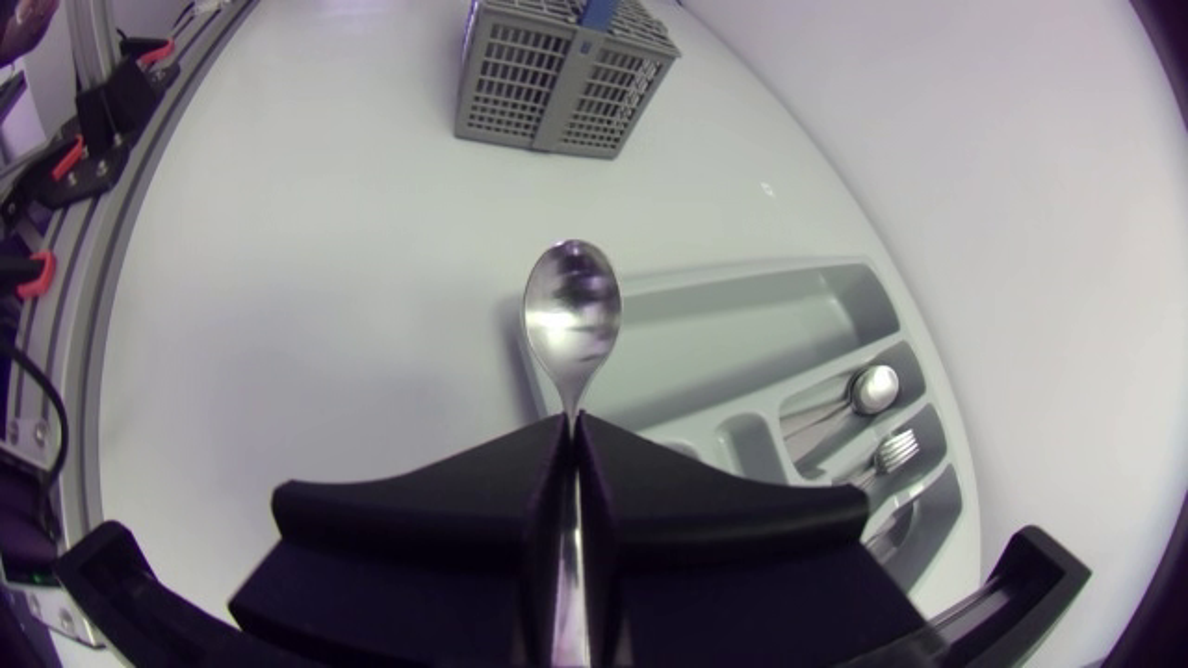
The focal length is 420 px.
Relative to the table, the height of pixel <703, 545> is 17 cm.
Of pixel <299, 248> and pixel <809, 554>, pixel <809, 554> is higher.
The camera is 21 cm above the table.
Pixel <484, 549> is 17 cm above the table.
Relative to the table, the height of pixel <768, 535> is 18 cm.
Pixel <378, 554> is 16 cm above the table.
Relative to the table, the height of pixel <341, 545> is 16 cm.
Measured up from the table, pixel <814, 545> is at 18 cm.
